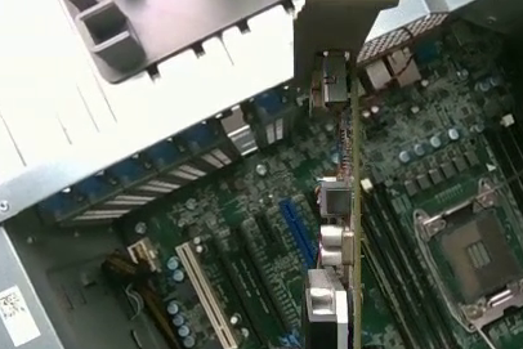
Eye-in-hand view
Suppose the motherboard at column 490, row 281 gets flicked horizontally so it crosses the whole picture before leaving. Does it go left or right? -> Left.
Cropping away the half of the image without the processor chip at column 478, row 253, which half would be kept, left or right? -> Right.
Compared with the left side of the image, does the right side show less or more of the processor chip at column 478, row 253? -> More.
